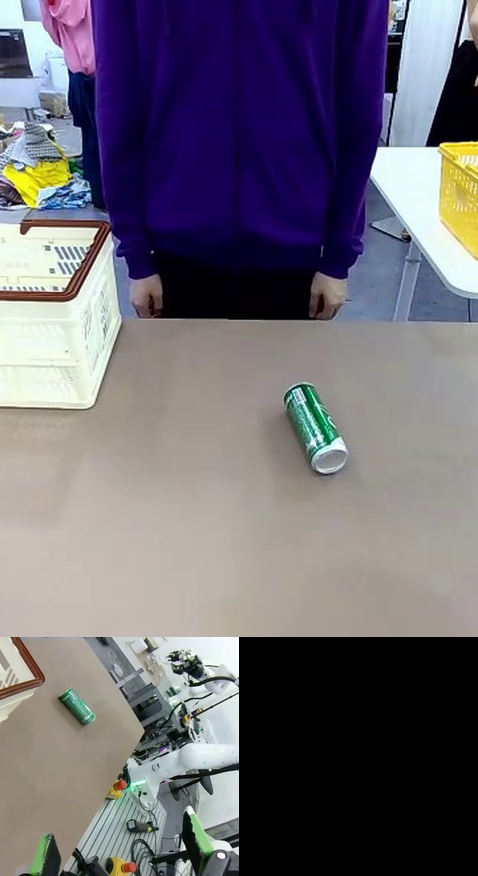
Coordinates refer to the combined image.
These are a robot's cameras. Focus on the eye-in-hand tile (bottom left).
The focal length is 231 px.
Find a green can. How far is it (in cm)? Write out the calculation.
Location: (76, 705)
Opposite edges: (64, 692), (90, 721)
Apparent span = √((90 − 64)² + (721 − 692)²) = 39 px
True span ≈ 13.0 cm
Distance = focal length × true span ÷ apparent span = 231 × 13.0 ÷ 39 = 77.0 cm
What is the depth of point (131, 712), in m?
1.167
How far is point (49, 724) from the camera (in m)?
0.642
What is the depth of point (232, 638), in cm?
310.1
